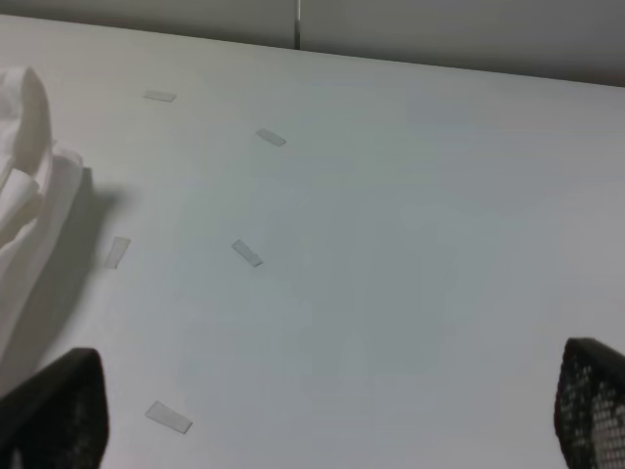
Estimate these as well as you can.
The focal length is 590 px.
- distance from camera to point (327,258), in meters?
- The depth is 0.44 meters.
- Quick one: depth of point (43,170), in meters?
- Maybe 0.40 meters.
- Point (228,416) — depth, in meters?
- Roughly 0.35 meters.
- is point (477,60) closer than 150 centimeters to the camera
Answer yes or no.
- Yes.
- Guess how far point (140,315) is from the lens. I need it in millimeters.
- 399 millimeters or so.
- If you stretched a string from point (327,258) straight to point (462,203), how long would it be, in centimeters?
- Best guess: 13 centimeters.
